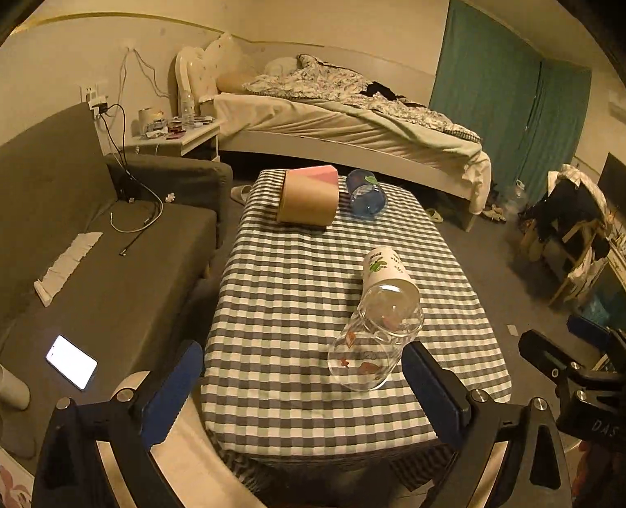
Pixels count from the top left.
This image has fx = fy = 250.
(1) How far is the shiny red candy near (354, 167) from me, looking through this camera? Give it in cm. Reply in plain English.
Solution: This photo doesn't show any shiny red candy.
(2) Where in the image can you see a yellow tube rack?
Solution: I'd need a view that shows the yellow tube rack, and this one doesn't.
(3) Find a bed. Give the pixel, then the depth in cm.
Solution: (352, 119), 128.3 cm
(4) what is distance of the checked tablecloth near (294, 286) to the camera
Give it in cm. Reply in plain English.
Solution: That's 31.7 cm.
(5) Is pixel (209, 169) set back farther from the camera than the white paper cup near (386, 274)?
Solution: Yep
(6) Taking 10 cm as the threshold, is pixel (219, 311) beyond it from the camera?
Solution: Yep
